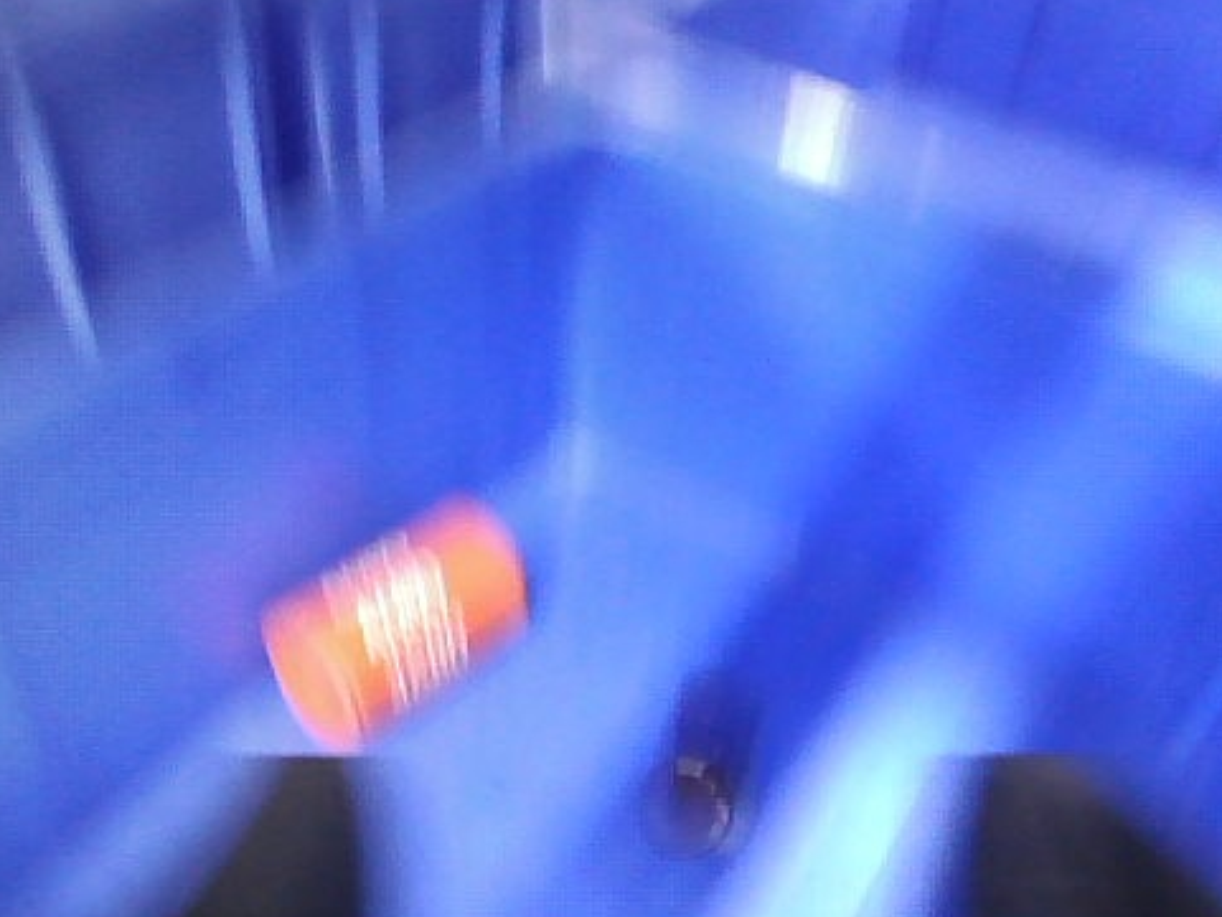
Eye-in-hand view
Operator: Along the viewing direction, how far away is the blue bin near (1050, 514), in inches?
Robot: Somewhere near 18.3 inches.
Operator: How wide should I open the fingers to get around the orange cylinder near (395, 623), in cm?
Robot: I'd estimate 5.3 centimeters.
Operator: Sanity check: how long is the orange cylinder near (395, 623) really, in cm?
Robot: Probably 9.3 centimeters.
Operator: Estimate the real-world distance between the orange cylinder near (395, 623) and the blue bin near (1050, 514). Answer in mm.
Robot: That's roughly 239 millimeters.
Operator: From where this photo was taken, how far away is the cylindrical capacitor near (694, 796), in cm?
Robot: The camera is 42.1 centimeters from the cylindrical capacitor near (694, 796).
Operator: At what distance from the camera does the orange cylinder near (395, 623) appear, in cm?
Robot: 39.8 centimeters.
